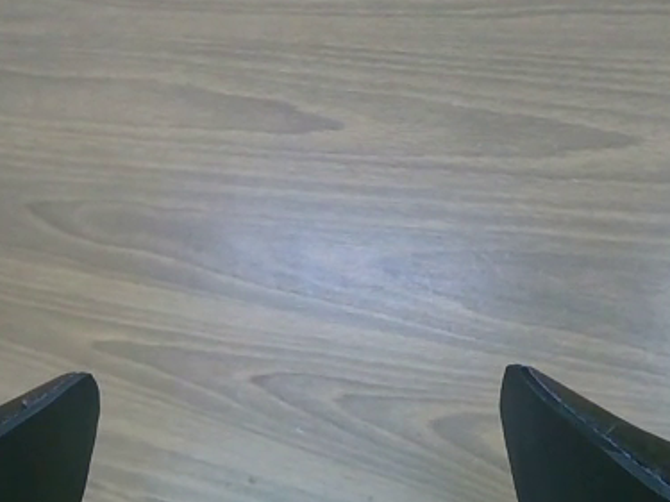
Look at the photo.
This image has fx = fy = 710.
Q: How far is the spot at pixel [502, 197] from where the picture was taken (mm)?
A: 314 mm
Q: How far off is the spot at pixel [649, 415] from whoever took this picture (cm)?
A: 27.8 cm
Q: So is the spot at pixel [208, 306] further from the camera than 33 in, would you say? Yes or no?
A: no
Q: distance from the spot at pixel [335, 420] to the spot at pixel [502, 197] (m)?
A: 0.126 m
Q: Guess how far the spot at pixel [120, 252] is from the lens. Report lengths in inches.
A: 15.0 in
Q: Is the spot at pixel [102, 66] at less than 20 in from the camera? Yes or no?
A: yes
